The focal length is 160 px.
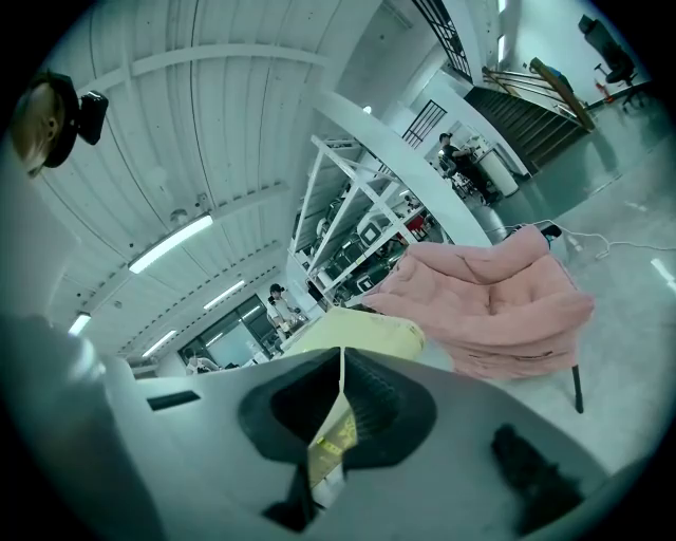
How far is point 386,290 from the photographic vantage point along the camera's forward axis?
0.669 meters

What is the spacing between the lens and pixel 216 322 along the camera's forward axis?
173.59 inches

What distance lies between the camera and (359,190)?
115.2 centimetres

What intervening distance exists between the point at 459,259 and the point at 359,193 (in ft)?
3.124

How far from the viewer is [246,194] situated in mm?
2219

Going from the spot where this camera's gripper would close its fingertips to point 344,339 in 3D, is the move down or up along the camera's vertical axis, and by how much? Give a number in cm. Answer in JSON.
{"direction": "down", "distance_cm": 3.8}

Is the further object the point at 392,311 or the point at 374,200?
the point at 374,200

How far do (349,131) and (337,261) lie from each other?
5.041ft

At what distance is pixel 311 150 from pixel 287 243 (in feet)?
8.983

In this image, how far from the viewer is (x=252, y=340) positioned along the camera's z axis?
466.2cm

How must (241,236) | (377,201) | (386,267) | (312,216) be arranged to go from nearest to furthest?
1. (377,201)
2. (386,267)
3. (312,216)
4. (241,236)

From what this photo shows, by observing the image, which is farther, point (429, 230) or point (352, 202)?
point (429, 230)

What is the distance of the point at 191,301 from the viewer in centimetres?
309.2

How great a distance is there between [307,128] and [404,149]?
4.540 feet

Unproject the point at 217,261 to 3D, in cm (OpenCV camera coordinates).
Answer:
(-265.2, -15.7, 297.8)

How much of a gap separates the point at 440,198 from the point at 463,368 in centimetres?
125.7

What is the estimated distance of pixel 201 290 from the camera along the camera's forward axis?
3.207 metres

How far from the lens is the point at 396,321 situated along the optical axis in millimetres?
174

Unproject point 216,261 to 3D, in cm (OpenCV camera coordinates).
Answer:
(-266.1, -15.6, 295.3)

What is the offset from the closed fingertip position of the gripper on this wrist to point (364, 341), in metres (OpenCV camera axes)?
(0.037, 0.032, 0.068)

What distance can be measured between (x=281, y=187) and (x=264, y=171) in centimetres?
47.5

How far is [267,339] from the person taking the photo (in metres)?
4.774

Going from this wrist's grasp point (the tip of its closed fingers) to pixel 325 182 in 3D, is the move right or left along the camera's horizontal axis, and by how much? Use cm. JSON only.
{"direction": "left", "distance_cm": 13.5}

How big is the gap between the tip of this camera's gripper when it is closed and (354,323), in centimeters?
11.1

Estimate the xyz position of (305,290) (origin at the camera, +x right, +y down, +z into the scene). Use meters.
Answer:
(-1.242, 0.790, 5.815)

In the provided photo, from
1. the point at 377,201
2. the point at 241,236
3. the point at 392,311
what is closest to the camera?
the point at 392,311

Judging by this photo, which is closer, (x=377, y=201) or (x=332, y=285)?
(x=377, y=201)
